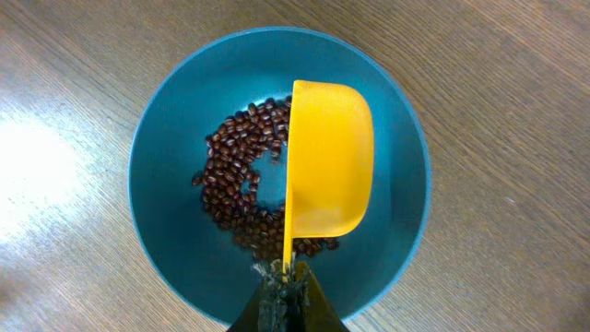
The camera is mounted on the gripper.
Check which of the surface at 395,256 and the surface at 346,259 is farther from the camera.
The surface at 346,259.
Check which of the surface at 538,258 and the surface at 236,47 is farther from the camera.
The surface at 538,258.
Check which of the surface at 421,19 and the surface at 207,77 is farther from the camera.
The surface at 421,19.
